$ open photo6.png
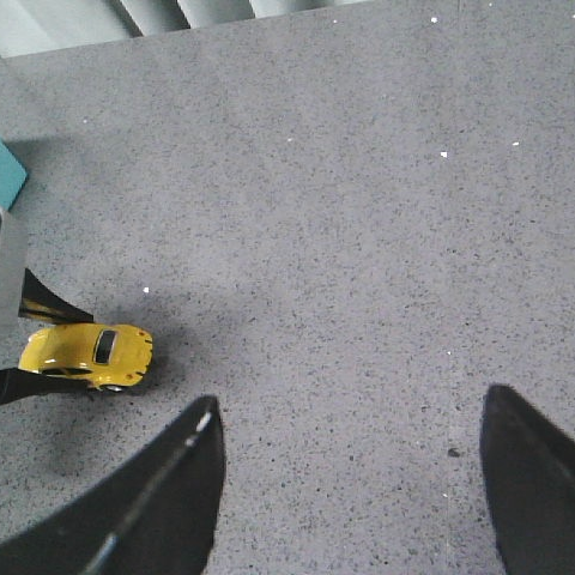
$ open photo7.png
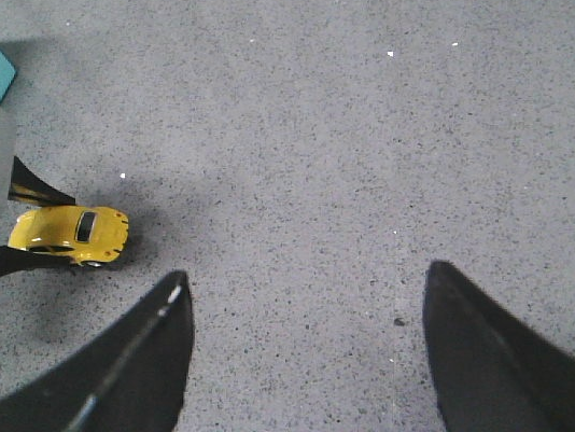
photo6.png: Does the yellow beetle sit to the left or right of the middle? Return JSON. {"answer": "left"}
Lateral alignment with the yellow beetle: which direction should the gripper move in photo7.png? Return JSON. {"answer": "left"}
